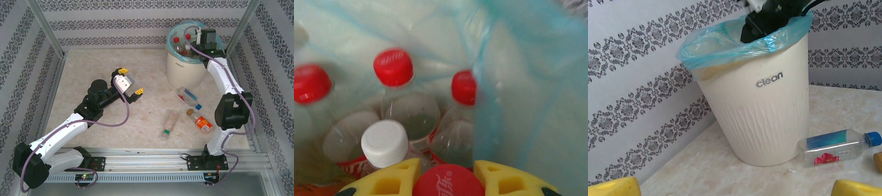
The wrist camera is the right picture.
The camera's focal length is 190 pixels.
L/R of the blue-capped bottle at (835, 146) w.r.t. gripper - right
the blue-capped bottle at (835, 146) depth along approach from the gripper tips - 26.1 centimeters
